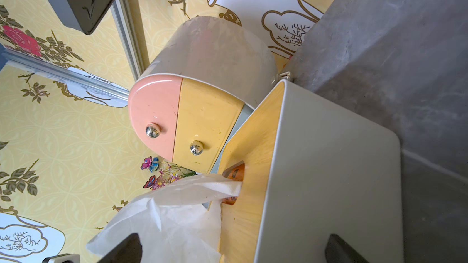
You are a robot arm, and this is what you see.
Are the gripper fingertips closer than 1.6 inches to the white tissue paper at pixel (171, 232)? Reply YES or NO.
NO.
